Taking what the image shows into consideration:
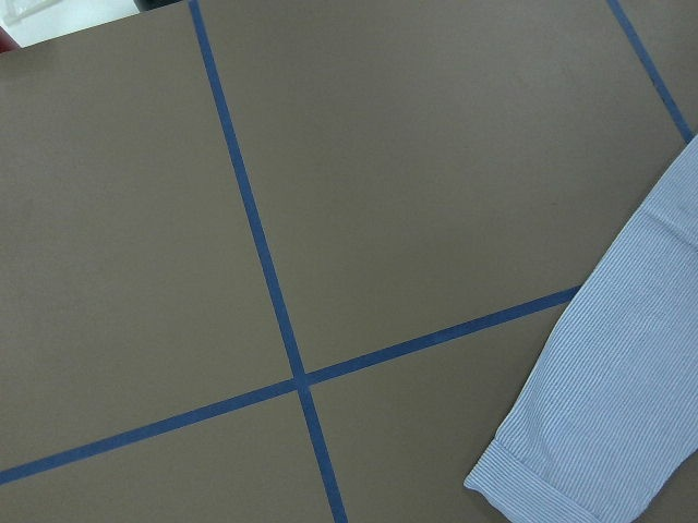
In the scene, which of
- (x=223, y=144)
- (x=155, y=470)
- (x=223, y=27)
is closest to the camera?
(x=155, y=470)

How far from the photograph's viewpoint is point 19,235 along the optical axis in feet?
1.50

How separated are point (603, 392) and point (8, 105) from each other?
60.4 centimetres

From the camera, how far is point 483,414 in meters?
0.41

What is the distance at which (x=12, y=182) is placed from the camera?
472 millimetres

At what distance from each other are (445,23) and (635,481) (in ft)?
1.45

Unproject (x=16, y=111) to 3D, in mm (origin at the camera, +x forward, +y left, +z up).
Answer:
(492, 324, 149)

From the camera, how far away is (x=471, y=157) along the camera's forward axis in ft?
1.53

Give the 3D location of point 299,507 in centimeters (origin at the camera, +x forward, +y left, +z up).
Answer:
(39.5, 3.9, -19.0)

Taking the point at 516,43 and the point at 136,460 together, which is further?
the point at 516,43

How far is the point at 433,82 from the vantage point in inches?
19.16

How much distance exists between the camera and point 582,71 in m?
0.48

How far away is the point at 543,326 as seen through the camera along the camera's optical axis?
42.6cm

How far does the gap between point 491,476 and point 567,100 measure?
34.4 centimetres

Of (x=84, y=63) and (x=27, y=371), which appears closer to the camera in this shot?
(x=27, y=371)

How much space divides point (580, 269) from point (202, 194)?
0.34m

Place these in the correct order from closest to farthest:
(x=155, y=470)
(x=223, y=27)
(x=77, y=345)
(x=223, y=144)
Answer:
(x=155, y=470) < (x=77, y=345) < (x=223, y=144) < (x=223, y=27)

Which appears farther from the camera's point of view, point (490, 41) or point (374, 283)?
point (490, 41)

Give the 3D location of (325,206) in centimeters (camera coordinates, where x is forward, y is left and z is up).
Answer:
(45.8, 2.2, 5.2)

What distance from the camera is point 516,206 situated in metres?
0.45

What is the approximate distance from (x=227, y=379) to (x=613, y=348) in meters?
0.32

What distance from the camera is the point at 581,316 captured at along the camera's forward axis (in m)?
0.42

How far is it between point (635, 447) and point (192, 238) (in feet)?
1.33
